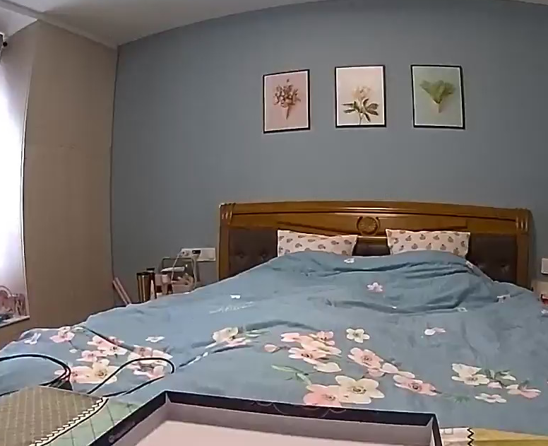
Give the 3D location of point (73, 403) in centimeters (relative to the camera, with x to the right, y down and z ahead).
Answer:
(-26.6, 21.7, 48.5)

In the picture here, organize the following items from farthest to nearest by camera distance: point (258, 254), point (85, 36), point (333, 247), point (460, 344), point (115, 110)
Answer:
point (115, 110), point (85, 36), point (258, 254), point (333, 247), point (460, 344)

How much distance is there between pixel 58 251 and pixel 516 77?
300.9 centimetres

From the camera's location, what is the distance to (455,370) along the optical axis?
0.870m

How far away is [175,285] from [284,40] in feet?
5.689

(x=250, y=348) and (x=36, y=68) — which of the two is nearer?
(x=250, y=348)

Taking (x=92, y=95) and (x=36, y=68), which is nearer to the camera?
(x=36, y=68)

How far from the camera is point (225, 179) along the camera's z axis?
9.172 ft

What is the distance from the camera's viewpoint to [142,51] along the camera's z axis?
10.072 ft

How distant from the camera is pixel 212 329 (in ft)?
3.739

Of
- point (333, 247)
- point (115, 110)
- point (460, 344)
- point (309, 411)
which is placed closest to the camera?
point (309, 411)

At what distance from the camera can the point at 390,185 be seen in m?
2.448

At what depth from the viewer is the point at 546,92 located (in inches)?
84.36

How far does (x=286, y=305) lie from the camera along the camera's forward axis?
127.9 centimetres

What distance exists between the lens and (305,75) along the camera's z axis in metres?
2.636

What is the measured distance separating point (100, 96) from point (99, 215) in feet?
2.960

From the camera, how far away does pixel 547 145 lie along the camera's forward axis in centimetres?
214.1

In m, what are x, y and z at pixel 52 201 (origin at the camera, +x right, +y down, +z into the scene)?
(-1.421, -0.217, 2.566)

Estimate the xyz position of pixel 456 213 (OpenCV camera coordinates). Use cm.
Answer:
(98.4, -8.6, 223.5)

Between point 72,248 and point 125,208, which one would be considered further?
point 125,208

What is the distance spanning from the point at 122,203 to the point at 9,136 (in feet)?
3.322

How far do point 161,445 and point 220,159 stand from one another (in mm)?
2522

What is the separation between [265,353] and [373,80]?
2114mm
